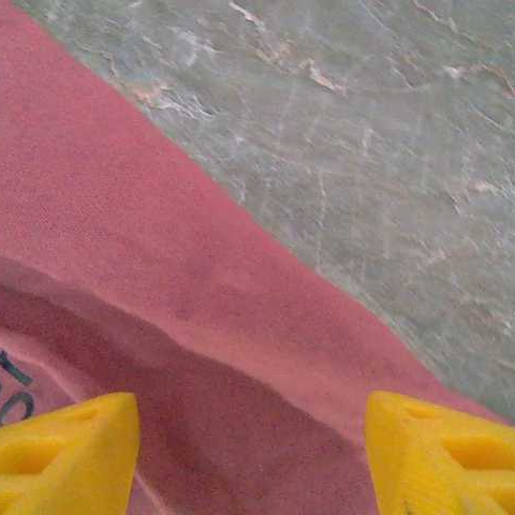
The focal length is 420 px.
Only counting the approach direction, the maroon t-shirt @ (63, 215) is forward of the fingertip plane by 4 cm.
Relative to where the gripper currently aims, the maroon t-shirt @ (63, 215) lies 5 cm to the left and 3 cm up.
